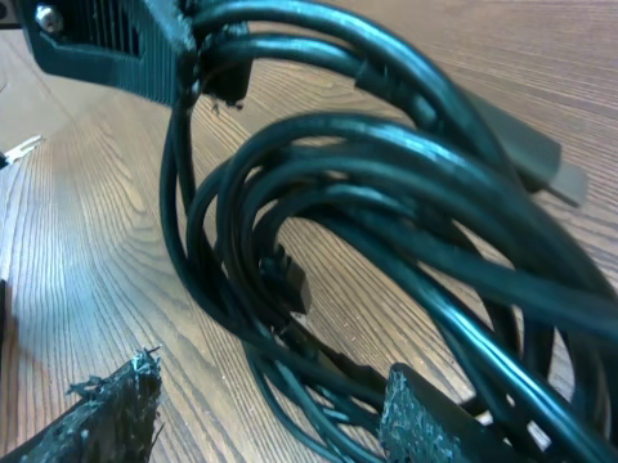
Question: Is the surface at (448, 99) farther from the camera than the surface at (443, 355)?
Options: No | Yes
Answer: No

Question: Give an estimate of the distance between the surface at (49, 112) and the surface at (80, 133).
Options: 0.161 metres | 0.108 metres | 0.072 metres
Answer: 0.108 metres

Question: The surface at (532, 302) vs the surface at (49, 112), which is nearer the lens?
Options: the surface at (49, 112) | the surface at (532, 302)
Answer: the surface at (532, 302)

Question: Report the point-to-point distance between the surface at (443, 355) and the surface at (532, 302).
Options: 0.749 metres | 0.220 metres | 0.406 metres | 1.381 metres
Answer: 0.220 metres

Question: Tell me how far into the scene the surface at (80, 133) sits, measured from the camera.
Options: 0.752 metres | 0.370 metres | 1.527 metres
Answer: 0.752 metres

